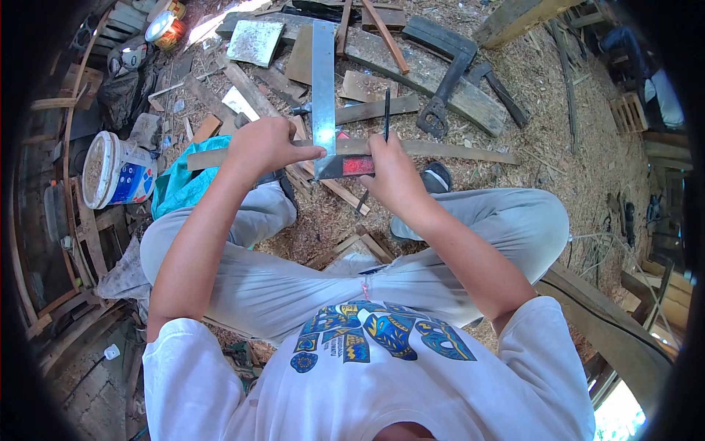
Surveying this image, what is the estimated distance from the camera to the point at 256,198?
56.2cm

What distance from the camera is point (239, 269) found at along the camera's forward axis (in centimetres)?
33.0

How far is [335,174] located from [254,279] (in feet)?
0.740

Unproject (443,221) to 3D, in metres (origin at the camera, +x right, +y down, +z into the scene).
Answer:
(0.122, -0.009, 0.296)

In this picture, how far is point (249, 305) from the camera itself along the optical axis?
0.338m

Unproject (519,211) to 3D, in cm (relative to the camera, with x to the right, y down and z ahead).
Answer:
(26.9, -2.7, 30.0)

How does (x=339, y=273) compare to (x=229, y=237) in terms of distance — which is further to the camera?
(x=339, y=273)

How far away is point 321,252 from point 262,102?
0.559 m

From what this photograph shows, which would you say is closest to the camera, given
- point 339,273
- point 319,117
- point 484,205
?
point 319,117

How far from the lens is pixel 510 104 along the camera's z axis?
22.10 inches

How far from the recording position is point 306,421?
0.133m

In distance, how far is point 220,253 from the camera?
0.859 feet

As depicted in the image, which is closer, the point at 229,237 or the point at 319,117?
the point at 319,117

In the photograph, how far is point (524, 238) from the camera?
28.0 cm

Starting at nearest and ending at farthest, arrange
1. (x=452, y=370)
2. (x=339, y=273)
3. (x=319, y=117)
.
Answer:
(x=452, y=370) → (x=319, y=117) → (x=339, y=273)

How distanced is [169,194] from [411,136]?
803 millimetres

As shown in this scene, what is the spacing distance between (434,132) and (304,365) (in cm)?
71.5

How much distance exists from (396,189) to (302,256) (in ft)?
1.777

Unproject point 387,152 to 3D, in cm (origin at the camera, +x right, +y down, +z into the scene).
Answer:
(4.7, -11.1, 32.3)

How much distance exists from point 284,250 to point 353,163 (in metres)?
0.507

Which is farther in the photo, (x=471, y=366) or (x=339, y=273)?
(x=339, y=273)

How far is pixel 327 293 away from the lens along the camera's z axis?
40.0 centimetres

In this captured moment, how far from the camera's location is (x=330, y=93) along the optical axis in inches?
12.95
